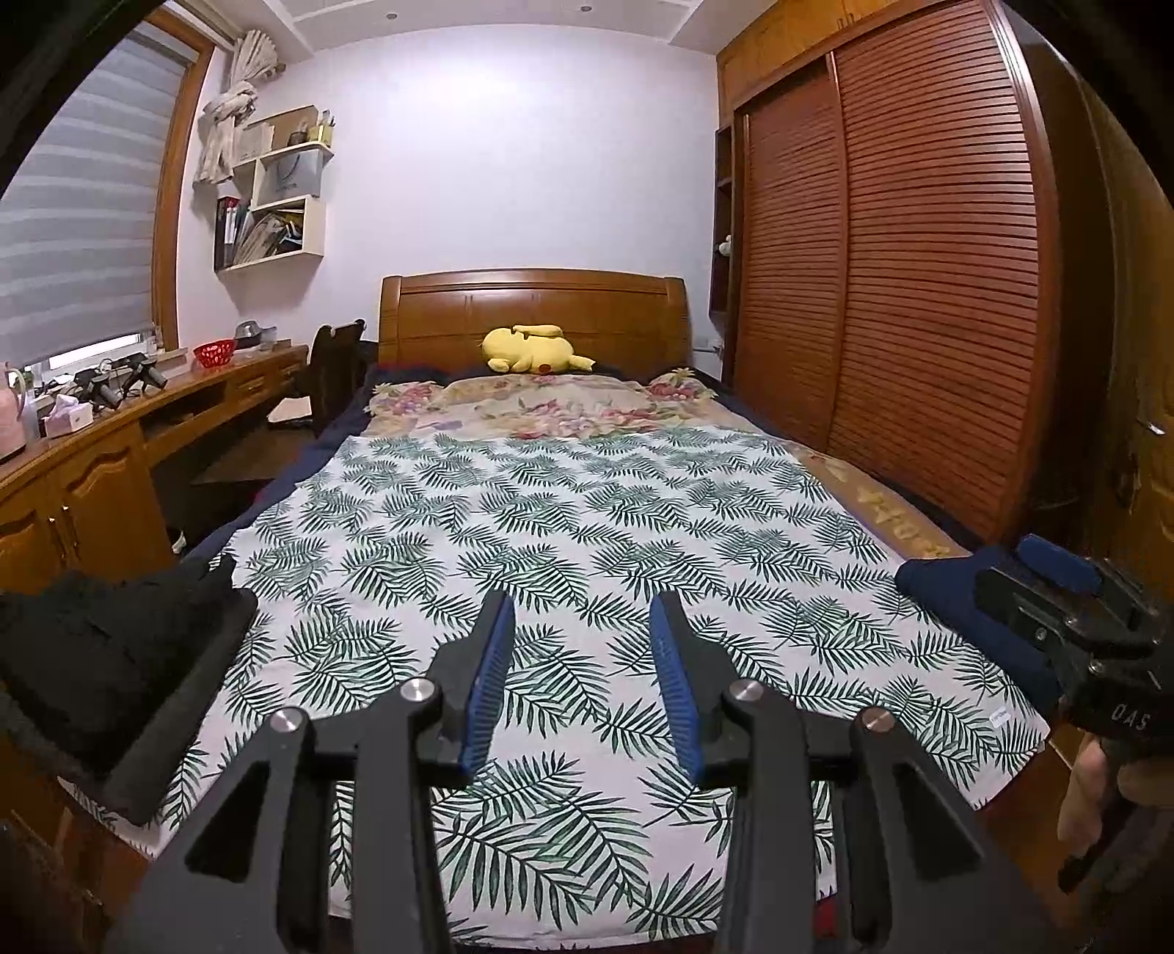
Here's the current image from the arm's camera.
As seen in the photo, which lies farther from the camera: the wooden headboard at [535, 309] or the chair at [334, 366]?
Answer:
The wooden headboard.
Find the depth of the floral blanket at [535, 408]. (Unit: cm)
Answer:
159.8 cm.
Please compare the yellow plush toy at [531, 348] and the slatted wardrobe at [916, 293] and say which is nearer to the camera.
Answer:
The slatted wardrobe.
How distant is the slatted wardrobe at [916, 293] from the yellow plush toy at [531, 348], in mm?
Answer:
1442 mm.
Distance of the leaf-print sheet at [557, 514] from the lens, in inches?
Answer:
32.9 in.
